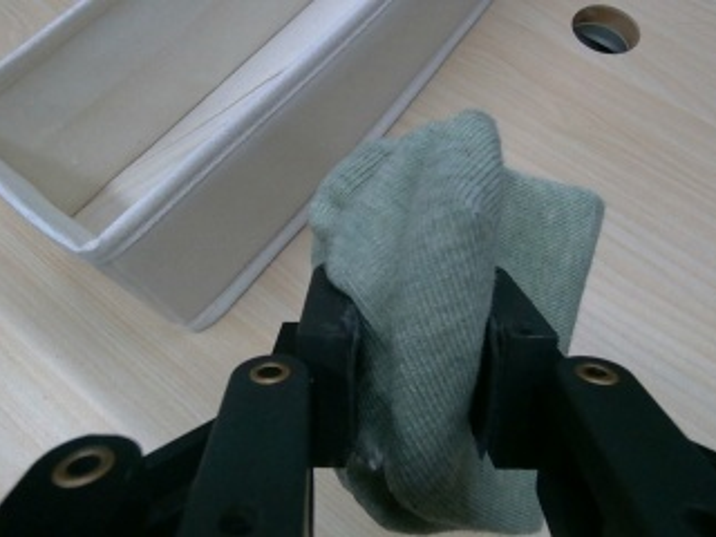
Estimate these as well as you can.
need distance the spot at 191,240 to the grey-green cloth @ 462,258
The estimated distance from the grey-green cloth @ 462,258 to the spot at 191,240 is 156mm.
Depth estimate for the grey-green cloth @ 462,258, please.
Measured from the camera, the grey-green cloth @ 462,258 is 79mm away.
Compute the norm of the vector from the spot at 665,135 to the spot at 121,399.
As the crow flies, the spot at 665,135 to the spot at 121,399 is 367mm.
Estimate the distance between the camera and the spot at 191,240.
The estimated depth of the spot at 191,240 from the camera is 208mm.
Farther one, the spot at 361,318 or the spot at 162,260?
Checking the spot at 361,318 against the spot at 162,260, the farther from the camera turns out to be the spot at 162,260.
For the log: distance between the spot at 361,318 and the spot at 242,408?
Measured point to point, the spot at 361,318 and the spot at 242,408 are 31mm apart.
